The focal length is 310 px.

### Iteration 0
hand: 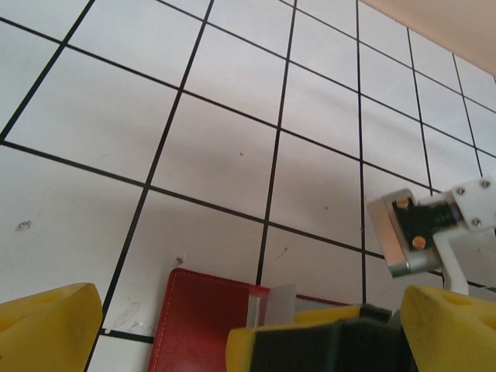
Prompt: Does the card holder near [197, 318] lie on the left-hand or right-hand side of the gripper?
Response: left

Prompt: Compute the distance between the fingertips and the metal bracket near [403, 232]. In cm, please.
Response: 8.7


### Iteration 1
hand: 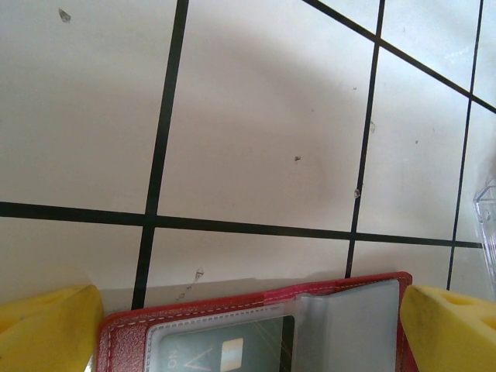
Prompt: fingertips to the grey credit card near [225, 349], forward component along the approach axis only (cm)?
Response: 0.5

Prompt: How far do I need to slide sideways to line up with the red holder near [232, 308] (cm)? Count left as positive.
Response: +0.7

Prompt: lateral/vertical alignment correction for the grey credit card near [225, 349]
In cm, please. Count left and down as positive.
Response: +0.9, +3.1

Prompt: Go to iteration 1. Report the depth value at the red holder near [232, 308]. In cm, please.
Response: 11.5


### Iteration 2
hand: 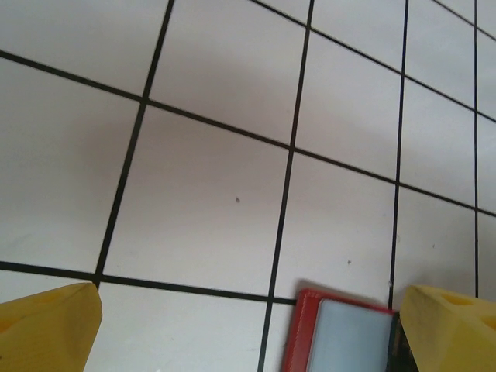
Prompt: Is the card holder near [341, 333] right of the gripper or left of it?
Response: right


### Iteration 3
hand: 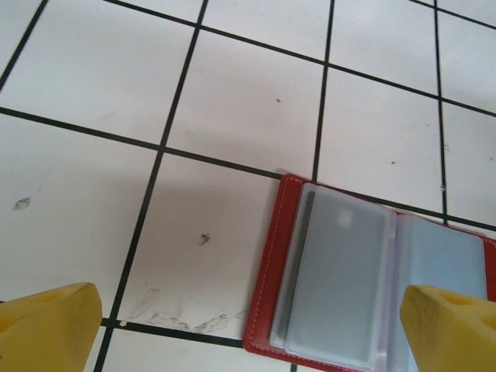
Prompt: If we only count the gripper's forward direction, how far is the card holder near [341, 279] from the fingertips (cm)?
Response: 6.6


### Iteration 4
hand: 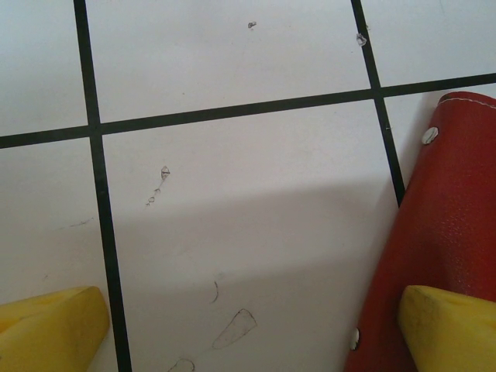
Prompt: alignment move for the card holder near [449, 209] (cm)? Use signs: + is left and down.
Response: -6.3, -2.3

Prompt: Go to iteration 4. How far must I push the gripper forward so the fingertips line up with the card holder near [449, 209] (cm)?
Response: 1.5

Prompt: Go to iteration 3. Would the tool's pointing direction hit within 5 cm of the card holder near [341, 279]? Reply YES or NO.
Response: NO

